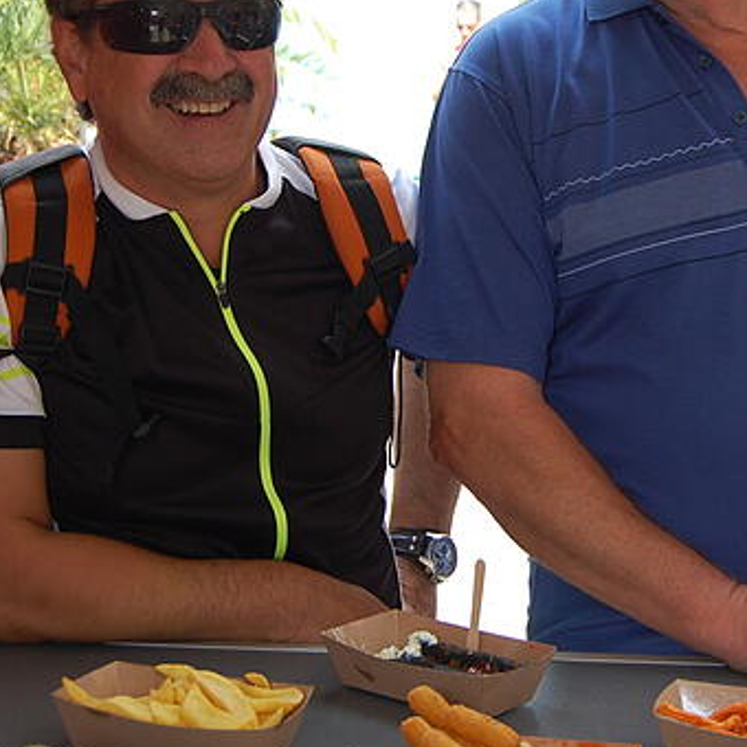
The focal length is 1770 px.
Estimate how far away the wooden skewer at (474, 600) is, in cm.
214.6
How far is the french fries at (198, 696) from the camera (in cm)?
199.6
